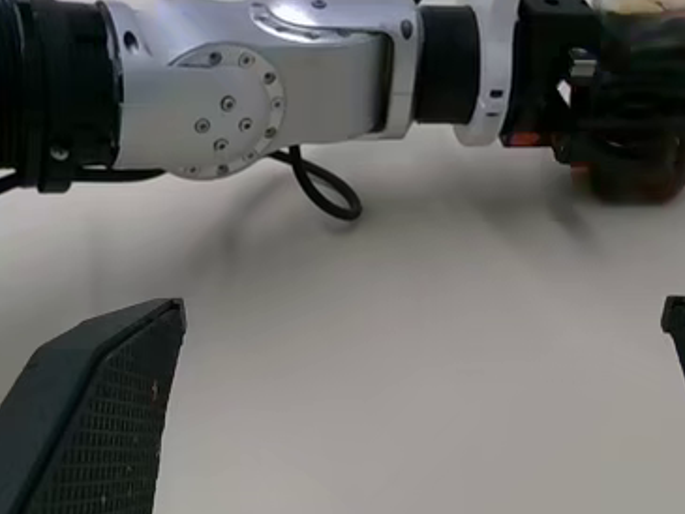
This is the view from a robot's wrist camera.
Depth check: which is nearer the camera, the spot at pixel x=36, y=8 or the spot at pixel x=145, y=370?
the spot at pixel x=145, y=370
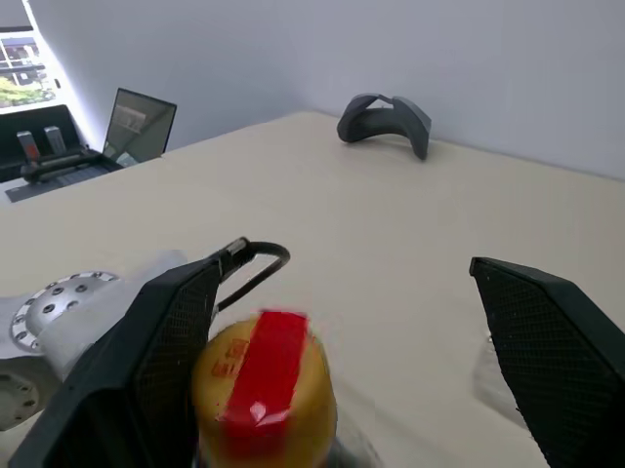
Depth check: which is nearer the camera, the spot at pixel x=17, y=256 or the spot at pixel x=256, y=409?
the spot at pixel x=256, y=409
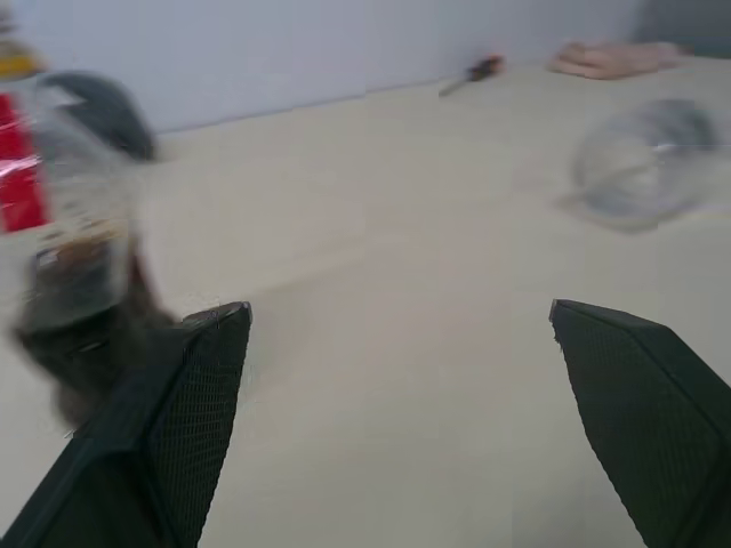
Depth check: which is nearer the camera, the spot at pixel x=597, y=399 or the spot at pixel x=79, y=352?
the spot at pixel x=597, y=399
